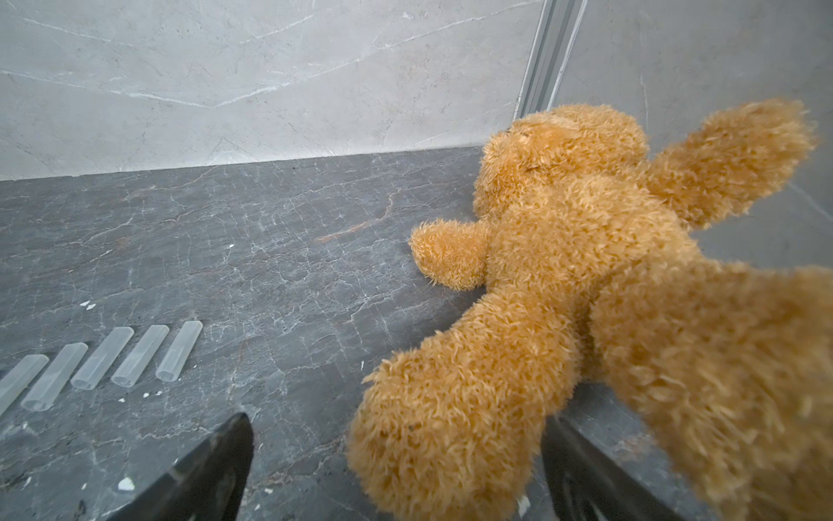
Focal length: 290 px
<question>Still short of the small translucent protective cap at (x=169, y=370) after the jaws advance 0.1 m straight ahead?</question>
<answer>No.</answer>
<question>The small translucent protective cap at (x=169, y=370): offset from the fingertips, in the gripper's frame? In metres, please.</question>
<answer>Left 0.146 m, down 0.051 m, forward 0.072 m.</answer>
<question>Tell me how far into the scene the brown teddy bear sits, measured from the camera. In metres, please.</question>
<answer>0.132 m.</answer>
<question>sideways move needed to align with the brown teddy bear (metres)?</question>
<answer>Right 0.093 m.</answer>
